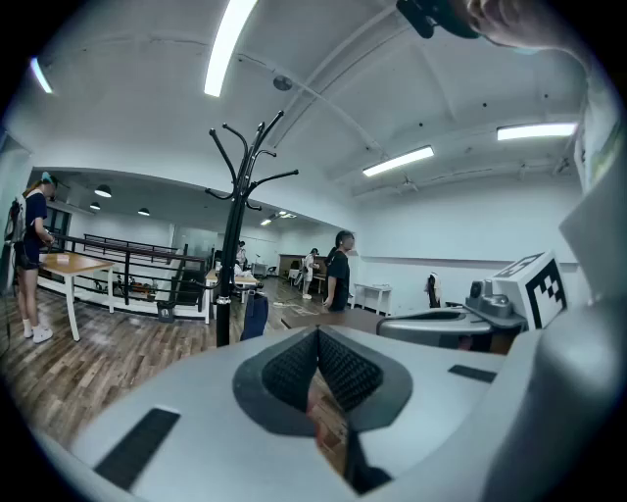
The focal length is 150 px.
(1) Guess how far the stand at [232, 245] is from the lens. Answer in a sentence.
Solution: The z-distance from the camera to the stand at [232, 245] is 0.5 metres.
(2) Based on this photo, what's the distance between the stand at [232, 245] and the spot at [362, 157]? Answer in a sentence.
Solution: The stand at [232, 245] and the spot at [362, 157] are 3.1 metres apart.
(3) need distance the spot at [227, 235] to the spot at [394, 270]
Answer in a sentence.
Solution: Going straight from the spot at [227, 235] to the spot at [394, 270] covers 3.5 metres.
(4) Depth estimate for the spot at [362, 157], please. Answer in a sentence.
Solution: The camera is separated from the spot at [362, 157] by 2.6 metres.
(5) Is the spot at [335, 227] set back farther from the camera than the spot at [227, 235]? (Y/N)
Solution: Y
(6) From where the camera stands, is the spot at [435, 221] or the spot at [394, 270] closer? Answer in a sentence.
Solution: Checking the spot at [435, 221] against the spot at [394, 270], the one with less depth is the spot at [435, 221].
